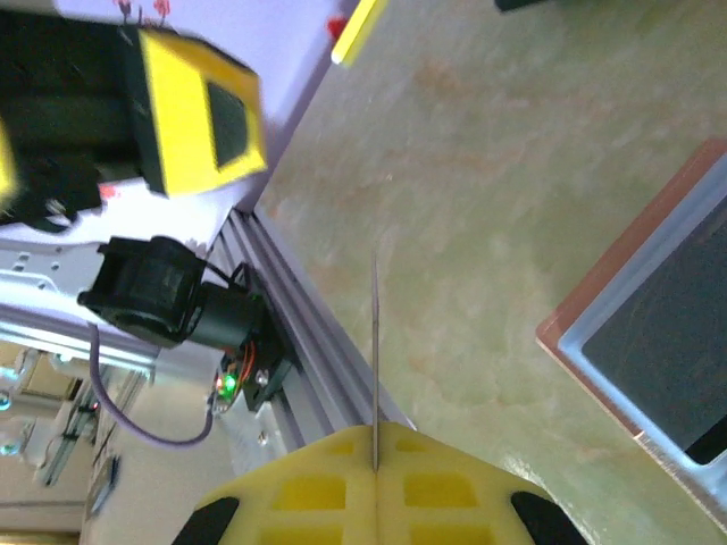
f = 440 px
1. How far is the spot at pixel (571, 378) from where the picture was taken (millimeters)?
About 184 millimeters
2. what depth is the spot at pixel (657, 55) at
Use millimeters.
About 208 millimeters
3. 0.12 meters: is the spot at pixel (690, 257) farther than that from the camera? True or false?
True
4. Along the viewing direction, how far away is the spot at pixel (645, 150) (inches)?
About 7.7 inches
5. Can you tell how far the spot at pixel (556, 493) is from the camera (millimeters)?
About 173 millimeters
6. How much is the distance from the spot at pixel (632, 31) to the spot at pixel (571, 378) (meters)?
About 0.180 meters
